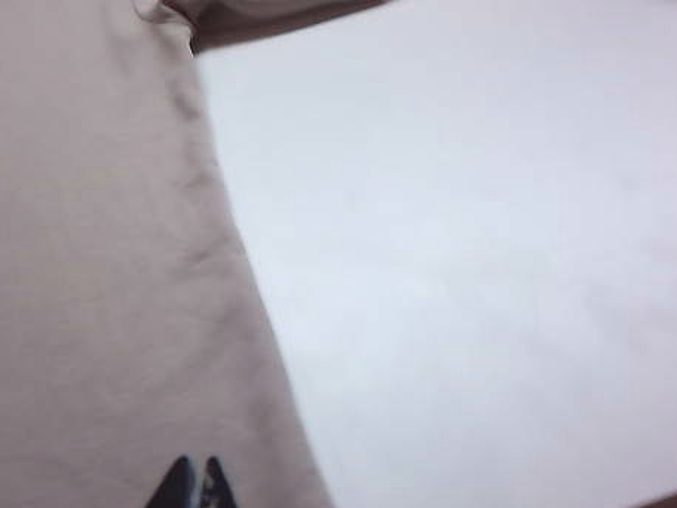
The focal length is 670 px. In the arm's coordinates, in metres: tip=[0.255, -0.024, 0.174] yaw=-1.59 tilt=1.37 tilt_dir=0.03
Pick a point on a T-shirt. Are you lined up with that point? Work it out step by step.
T-shirt: at (21, 321)
Spot straight below the gripper: below the picture
Offset right in the picture ≈ -0.137 m
Offset up in the picture ≈ 0.148 m
Picture right, in the arm's axes = (cos(yaw), sin(yaw)) = (cos(-1.59), sin(-1.59)) = (-0.019, -1.000)
Picture up, in the arm's axes = (-sin(yaw), cos(yaw)) = (1.000, -0.019)
Move = offset right × picture right + offset up × picture up = -0.137 × (-0.019, -1.000) + 0.148 × (1.000, -0.019) = (0.151, 0.134) m
Goal = tip + move = (0.255, -0.024) + (0.151, 0.134) = (0.406, 0.110) m
Length of the move = √(0.151² + 0.134²) = 0.202 m
Lined up (within 0.02 m)? 0.202 ≥ 0.02, so no
